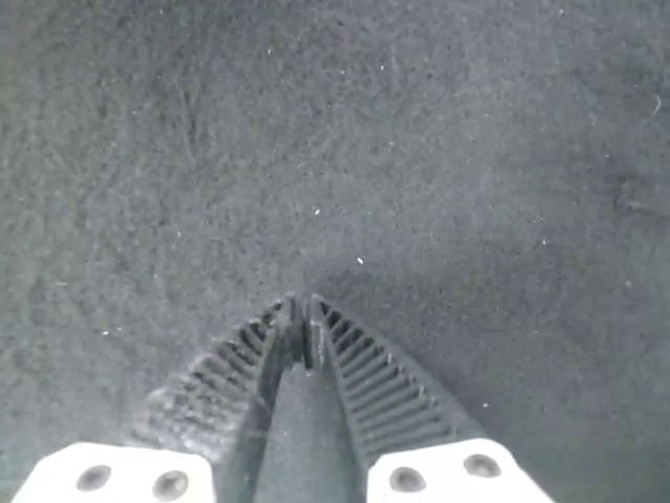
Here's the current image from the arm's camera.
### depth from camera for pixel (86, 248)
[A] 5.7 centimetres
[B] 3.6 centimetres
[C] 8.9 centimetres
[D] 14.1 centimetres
[D] 14.1 centimetres

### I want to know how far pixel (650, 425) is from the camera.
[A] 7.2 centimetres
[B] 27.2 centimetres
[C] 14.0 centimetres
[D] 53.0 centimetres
[C] 14.0 centimetres

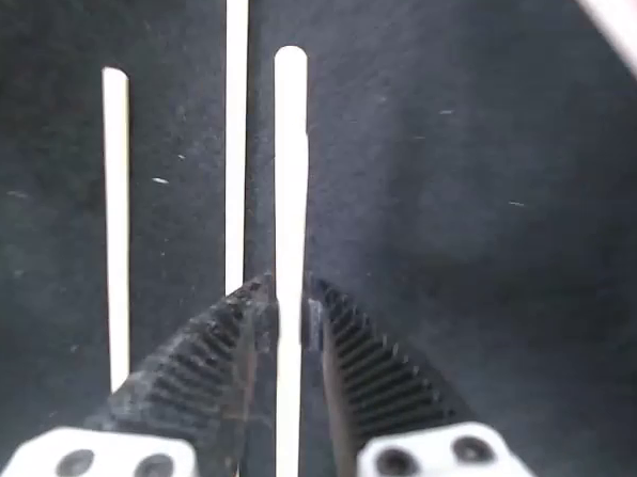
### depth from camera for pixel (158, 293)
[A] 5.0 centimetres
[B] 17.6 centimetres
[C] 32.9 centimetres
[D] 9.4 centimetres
[B] 17.6 centimetres

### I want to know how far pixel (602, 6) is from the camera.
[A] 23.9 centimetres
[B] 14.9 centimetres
[B] 14.9 centimetres

